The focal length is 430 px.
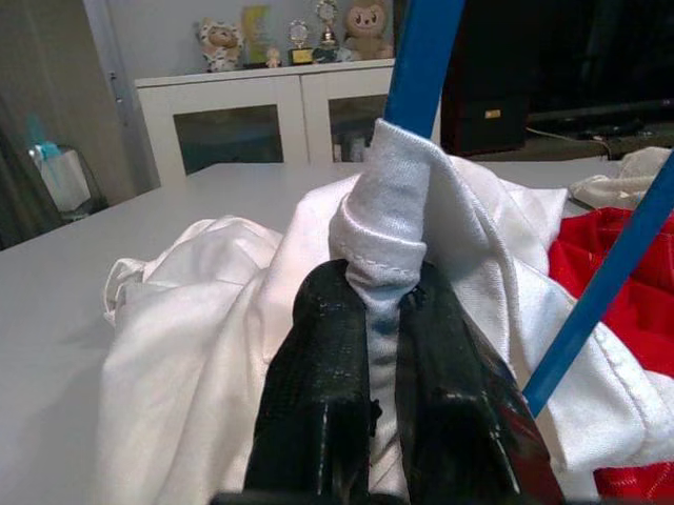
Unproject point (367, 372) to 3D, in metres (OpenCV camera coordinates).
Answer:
(0.004, 0.018, 0.064)

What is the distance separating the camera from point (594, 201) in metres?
0.471

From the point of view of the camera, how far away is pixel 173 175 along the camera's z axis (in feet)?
3.321

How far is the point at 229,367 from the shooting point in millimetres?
133

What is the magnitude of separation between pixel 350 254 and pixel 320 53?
43.02 inches

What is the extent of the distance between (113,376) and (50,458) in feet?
0.324

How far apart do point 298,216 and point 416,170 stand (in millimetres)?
142

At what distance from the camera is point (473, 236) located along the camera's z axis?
0.258ft

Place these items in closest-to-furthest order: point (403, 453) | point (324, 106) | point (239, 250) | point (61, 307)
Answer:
1. point (403, 453)
2. point (239, 250)
3. point (61, 307)
4. point (324, 106)

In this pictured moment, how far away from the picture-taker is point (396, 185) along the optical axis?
0.071m

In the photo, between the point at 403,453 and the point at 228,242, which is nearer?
the point at 403,453

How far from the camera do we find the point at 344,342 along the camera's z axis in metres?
0.065

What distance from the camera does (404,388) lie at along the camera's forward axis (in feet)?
0.232

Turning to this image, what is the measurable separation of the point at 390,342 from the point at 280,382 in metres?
0.025

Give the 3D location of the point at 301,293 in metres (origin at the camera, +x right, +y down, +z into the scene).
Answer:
(-0.007, 0.007, 0.078)

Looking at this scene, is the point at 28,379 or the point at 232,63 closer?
the point at 28,379

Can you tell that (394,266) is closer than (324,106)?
Yes

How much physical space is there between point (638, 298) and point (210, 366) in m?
0.196

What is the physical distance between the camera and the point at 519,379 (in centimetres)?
9.1

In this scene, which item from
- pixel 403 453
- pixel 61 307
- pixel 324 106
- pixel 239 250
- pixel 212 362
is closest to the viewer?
pixel 403 453

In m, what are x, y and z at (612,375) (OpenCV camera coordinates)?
(0.058, 0.026, 0.090)

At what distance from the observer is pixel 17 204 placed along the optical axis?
3.672 ft
